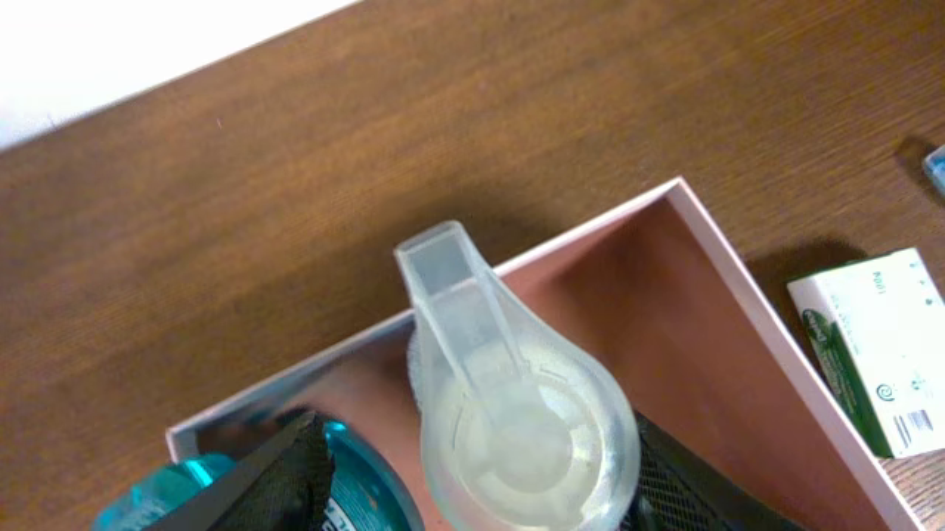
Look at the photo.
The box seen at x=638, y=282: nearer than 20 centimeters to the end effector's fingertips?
yes

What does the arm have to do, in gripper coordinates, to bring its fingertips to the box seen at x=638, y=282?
8.3 centimeters right / 4.0 centimeters down / 14.1 centimeters forward

